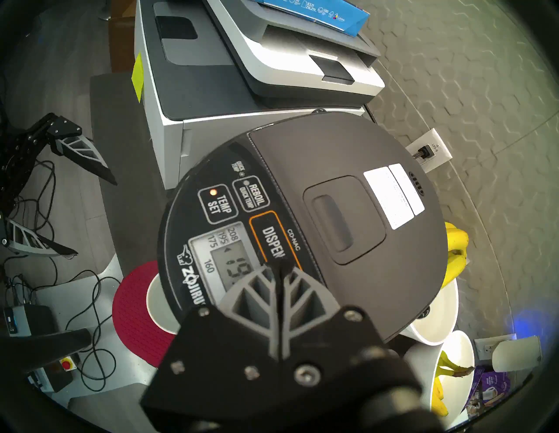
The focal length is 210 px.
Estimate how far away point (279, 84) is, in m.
0.258
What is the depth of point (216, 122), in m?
0.277
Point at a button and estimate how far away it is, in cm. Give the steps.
Location: (273, 241)
Edges: (260, 250), (288, 238)
Size in pixels = √((288 - 260)² + (250 - 238)²) = 30 px
Physical size ≈ 1.8 cm
Distance from the camera = focal length × physical size / size in pixels = 210 × 1.8 / 30 = 12.6 cm
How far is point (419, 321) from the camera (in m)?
0.402
